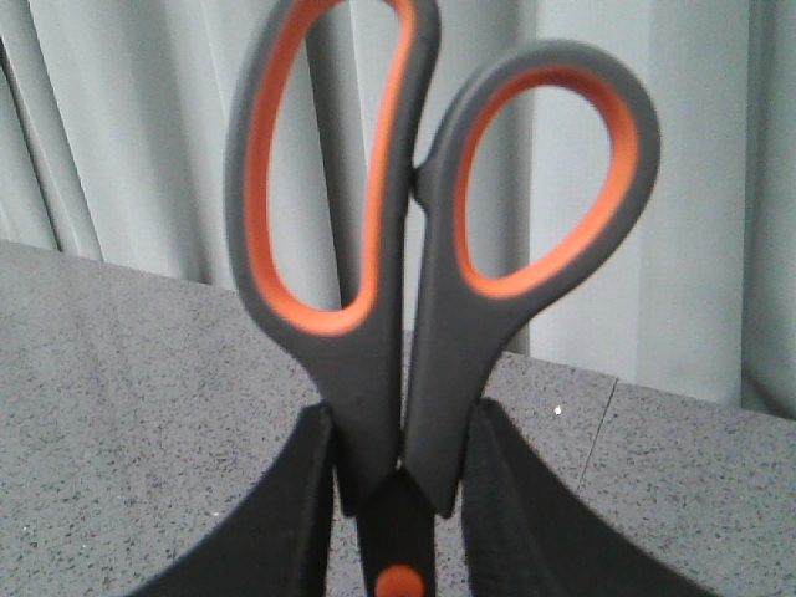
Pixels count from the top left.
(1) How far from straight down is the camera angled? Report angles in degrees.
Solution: Approximately 64 deg.
